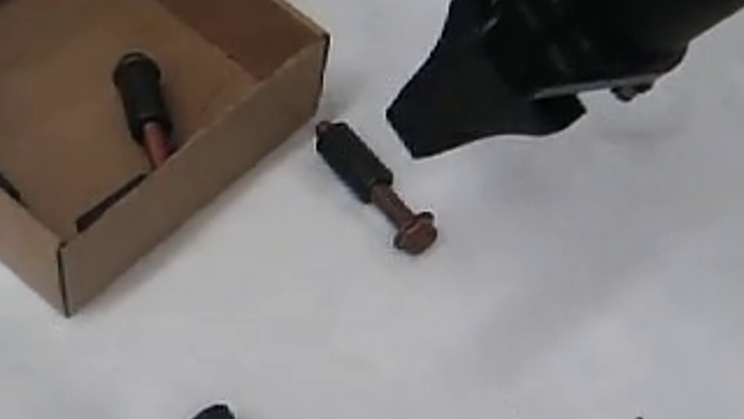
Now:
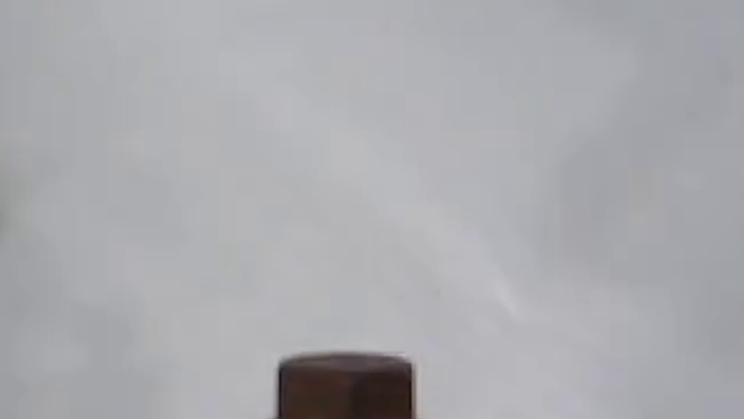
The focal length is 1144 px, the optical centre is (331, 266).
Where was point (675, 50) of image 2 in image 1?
out of view
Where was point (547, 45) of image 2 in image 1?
[720, 40]
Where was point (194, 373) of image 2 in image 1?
[502, 207]
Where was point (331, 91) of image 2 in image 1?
hidden
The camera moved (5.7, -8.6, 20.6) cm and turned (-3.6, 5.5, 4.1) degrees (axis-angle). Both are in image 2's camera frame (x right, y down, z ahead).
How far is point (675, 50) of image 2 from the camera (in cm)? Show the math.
In image 1: out of view, so can't triangulate
Estimated depth ≈ 36.0 cm
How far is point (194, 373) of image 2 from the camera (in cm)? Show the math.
In image 1: (502, 207)
Lens distortion: small
With the camera's turn undone = (502, 207) rotated by (3.6, -5.5, -4.1) degrees = (384, 127)
Disparity in y = 127 - 373 = -246 px
Pixels from centre = 127 - 266 = -139 px
Depth = (focal length × move down - pixels from centre × move ahead) / disparity = (1144 × (-8.6) - (-139) × 20.6) / (-246) = (-9838.4 - (-2863.4)) / (-246) = -6975 / (-246) = 28.4 cm
